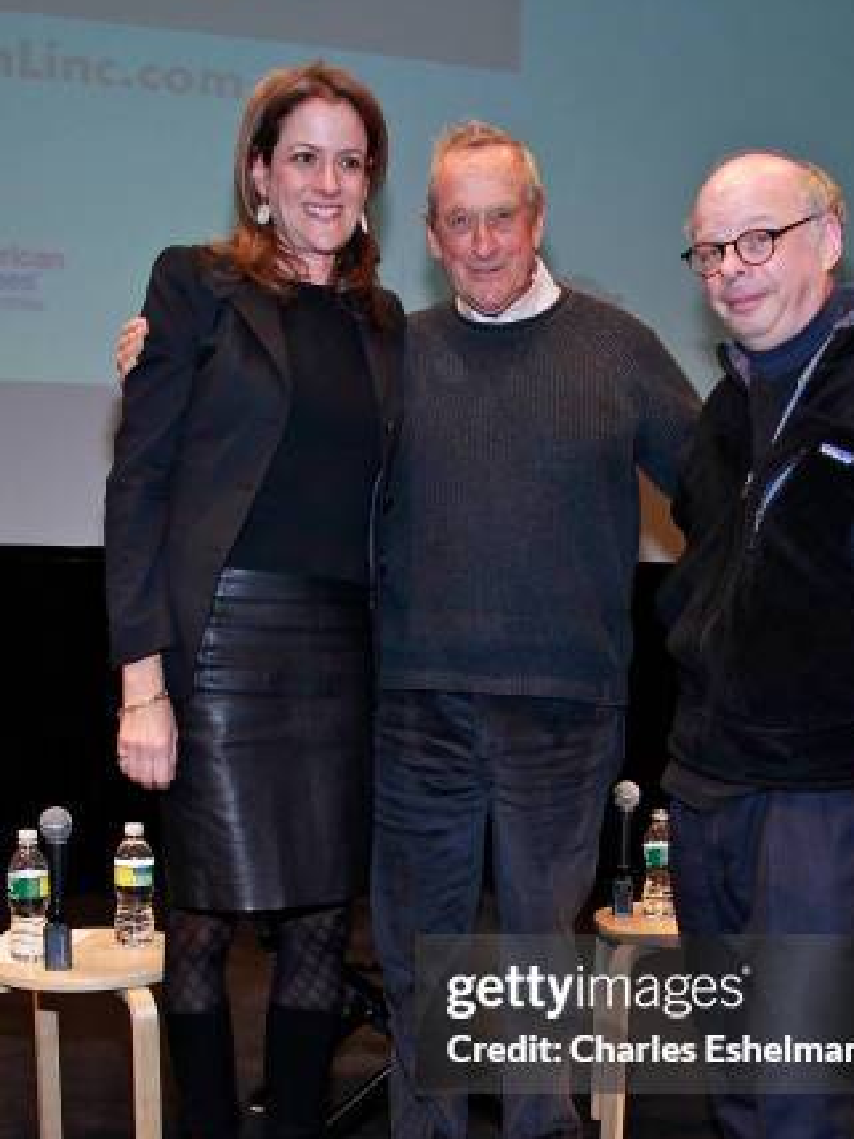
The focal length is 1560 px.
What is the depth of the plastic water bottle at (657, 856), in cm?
266.6
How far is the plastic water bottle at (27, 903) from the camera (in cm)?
247.1
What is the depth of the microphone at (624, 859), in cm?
257.2
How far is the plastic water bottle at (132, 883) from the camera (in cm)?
243.4
